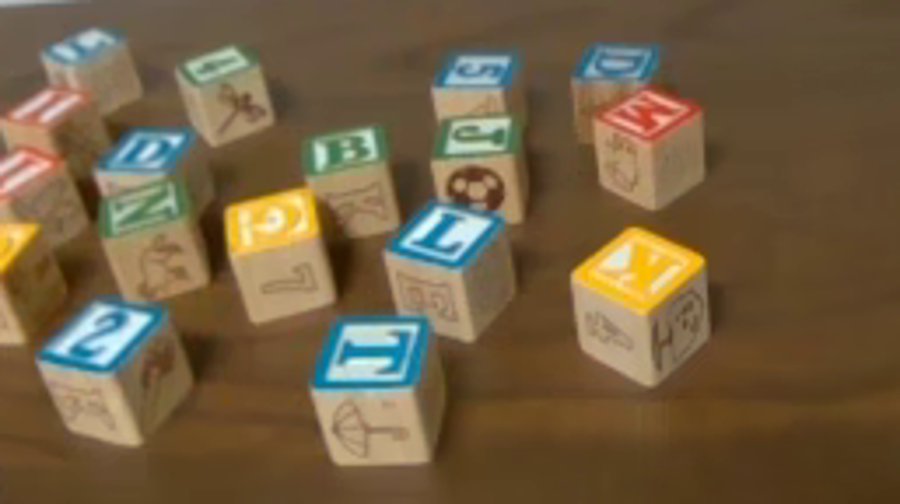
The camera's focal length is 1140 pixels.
In reality, the blue-lettered cube is 4 centimeters wide.
Along the camera's viewing axis, the blue-lettered cube is 36 centimeters out.
